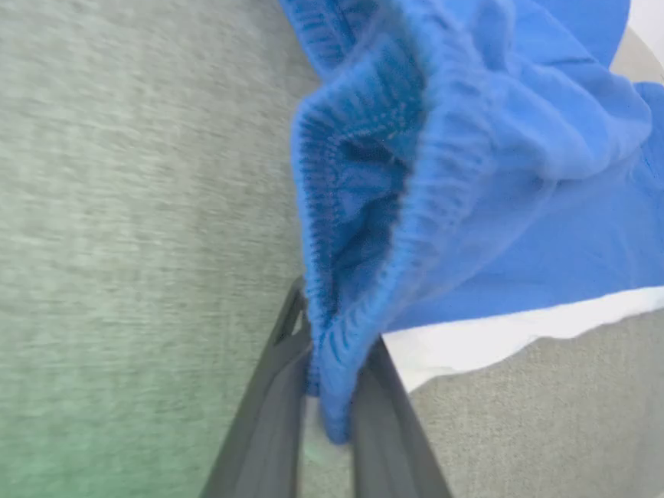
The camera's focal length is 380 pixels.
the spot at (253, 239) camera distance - 11 cm
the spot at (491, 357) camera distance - 15 cm
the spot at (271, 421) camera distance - 6 cm
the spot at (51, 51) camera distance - 9 cm
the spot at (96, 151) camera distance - 9 cm
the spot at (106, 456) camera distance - 9 cm
